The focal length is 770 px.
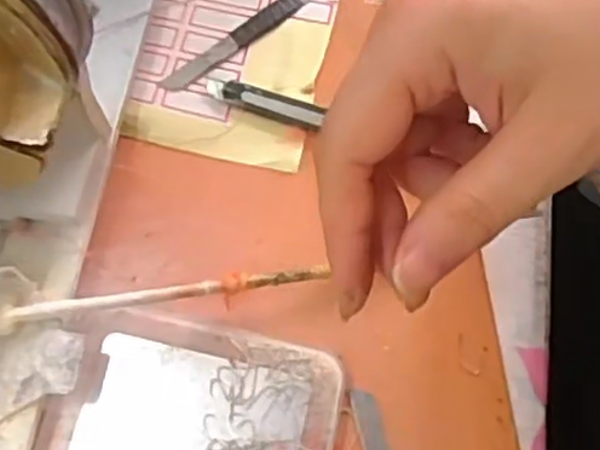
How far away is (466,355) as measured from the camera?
0.31 metres

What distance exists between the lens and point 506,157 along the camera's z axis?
20.0cm

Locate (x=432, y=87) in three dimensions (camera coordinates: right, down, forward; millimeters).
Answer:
(35, -36, 200)

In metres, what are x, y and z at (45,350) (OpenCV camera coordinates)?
(-0.095, 0.046, 0.290)

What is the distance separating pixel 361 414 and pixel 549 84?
6.26 inches

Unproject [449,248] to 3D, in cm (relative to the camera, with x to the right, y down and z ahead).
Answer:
(3.9, 0.6, 20.5)

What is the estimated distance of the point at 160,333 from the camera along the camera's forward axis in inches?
12.36

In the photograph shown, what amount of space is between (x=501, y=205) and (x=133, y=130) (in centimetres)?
19.0

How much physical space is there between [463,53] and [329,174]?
47 millimetres

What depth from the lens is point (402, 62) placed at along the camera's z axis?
0.20 metres

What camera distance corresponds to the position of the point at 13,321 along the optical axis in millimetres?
288

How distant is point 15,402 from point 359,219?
0.513ft

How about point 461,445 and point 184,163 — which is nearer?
point 461,445

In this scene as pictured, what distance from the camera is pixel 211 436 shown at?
30.1 centimetres

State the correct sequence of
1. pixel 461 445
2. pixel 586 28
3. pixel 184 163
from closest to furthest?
pixel 586 28 < pixel 461 445 < pixel 184 163

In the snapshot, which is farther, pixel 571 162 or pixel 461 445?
pixel 461 445

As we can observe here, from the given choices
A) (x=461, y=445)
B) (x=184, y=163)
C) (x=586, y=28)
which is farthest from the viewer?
(x=184, y=163)

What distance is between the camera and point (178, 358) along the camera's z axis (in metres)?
0.31

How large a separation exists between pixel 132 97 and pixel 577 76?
8.19 inches

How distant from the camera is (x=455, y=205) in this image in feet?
0.67

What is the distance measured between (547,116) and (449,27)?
0.112 feet

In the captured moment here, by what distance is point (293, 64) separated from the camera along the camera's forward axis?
0.35 metres
